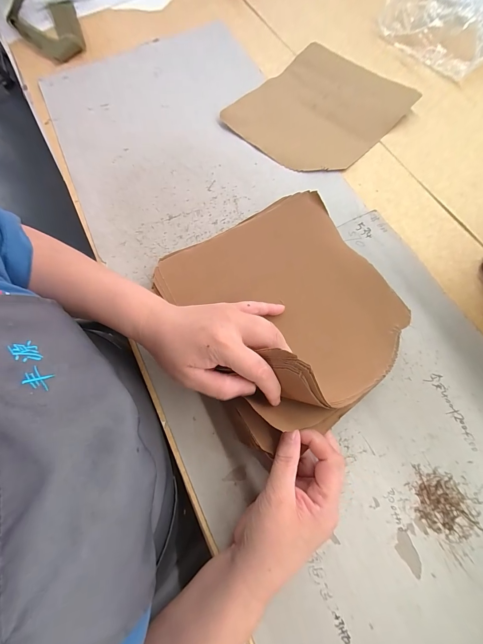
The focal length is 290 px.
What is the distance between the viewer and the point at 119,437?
207 millimetres

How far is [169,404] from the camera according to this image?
0.32 m

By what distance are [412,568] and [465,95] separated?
2.202ft

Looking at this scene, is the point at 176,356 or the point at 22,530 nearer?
the point at 22,530

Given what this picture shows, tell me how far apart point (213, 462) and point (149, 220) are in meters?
0.33

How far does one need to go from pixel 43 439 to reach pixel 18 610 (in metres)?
0.08

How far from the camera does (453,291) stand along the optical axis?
0.36 meters

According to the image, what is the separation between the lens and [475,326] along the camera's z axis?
0.34 meters

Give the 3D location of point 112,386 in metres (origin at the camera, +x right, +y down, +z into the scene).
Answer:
(-0.100, 0.050, 0.222)

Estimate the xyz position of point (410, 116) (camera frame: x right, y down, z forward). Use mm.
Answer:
(270, -328, 459)

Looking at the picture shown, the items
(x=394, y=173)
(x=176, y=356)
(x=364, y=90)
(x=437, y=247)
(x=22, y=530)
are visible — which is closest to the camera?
(x=22, y=530)

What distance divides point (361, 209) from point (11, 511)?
46.8 cm

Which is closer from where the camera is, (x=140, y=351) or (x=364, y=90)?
(x=140, y=351)

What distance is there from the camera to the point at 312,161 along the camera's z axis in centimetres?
43.8

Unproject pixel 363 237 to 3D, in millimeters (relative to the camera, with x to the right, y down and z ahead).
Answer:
(166, -114, 390)

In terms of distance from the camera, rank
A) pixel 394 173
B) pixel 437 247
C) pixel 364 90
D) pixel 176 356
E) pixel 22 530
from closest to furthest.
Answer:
pixel 22 530, pixel 176 356, pixel 437 247, pixel 394 173, pixel 364 90

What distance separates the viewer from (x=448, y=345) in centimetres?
33.8

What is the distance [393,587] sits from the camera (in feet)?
0.86

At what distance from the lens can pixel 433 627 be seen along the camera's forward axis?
0.820ft

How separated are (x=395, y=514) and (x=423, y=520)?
0.03 metres

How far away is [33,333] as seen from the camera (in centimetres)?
20.6

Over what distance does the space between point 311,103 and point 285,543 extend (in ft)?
1.97
